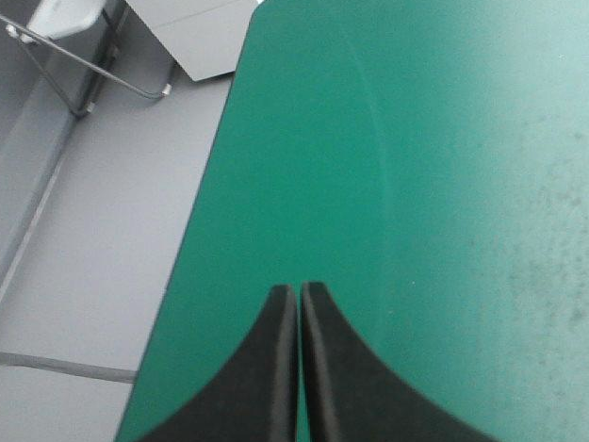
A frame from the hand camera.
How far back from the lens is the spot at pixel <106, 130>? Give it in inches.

94 inches

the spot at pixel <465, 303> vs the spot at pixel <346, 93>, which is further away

The spot at pixel <346, 93>

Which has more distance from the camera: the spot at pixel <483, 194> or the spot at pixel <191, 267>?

The spot at pixel <191, 267>

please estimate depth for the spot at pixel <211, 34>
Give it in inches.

77 inches

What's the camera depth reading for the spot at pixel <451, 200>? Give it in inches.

14 inches

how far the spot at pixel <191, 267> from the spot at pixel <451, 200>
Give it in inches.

9 inches

